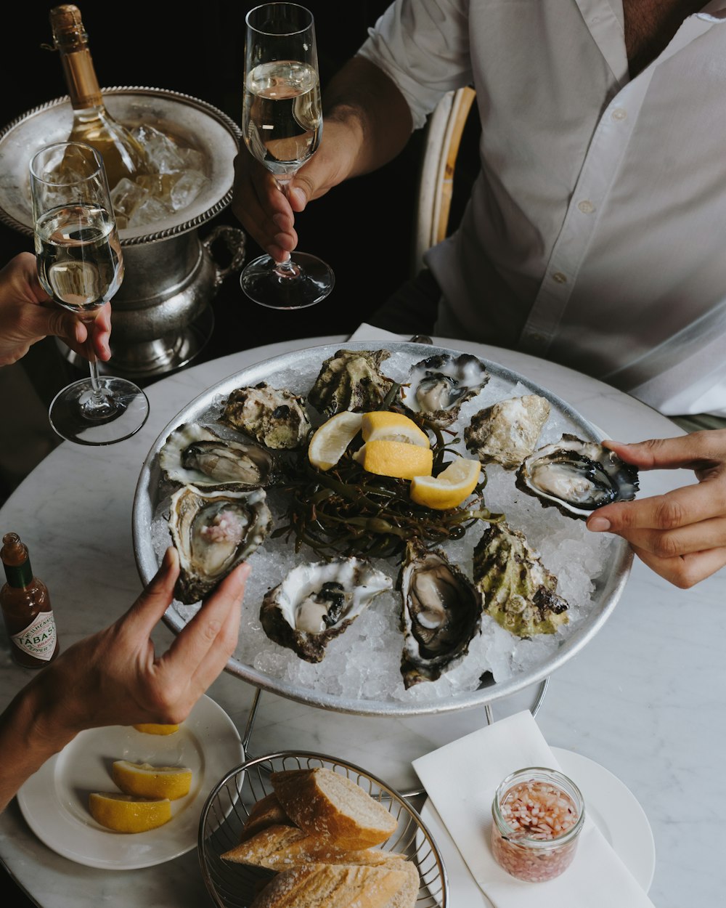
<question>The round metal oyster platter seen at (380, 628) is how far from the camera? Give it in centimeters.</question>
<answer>It's 91.7 cm away.</answer>
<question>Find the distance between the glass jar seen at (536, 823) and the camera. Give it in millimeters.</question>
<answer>Somewhere near 885 mm.</answer>
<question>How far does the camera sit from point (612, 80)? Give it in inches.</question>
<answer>It's about 46.7 in away.</answer>
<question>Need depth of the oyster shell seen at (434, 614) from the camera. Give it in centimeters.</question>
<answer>Around 91.6 cm.</answer>
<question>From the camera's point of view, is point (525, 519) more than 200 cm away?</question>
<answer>No</answer>
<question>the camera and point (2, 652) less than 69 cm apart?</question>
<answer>No</answer>
